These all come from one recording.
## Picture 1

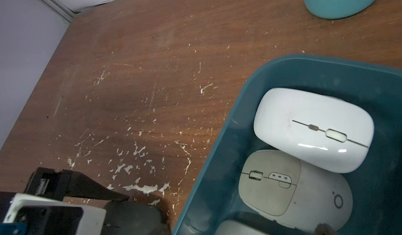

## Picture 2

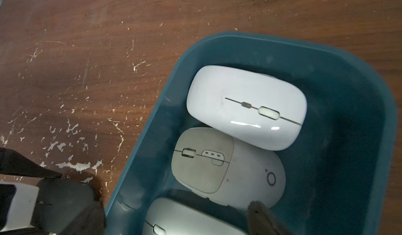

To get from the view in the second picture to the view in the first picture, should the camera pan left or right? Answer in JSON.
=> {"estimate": "left"}
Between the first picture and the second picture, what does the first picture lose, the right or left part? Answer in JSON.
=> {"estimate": "right"}
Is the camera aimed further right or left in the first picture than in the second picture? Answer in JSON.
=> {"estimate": "left"}
